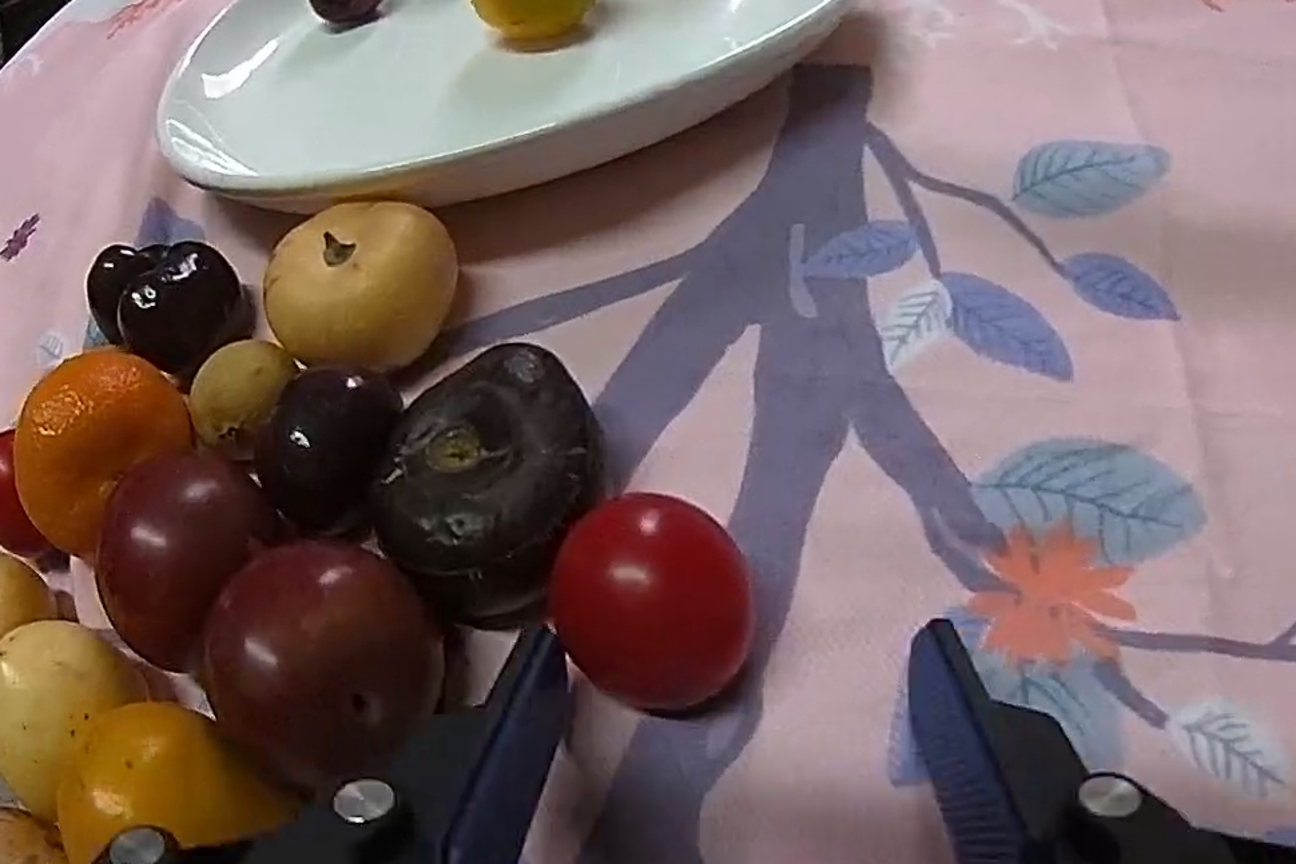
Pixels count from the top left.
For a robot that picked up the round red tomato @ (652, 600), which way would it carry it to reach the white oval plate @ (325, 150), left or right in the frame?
left
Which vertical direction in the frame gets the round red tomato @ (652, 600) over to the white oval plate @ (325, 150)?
up
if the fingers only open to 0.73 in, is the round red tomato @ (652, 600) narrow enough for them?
no
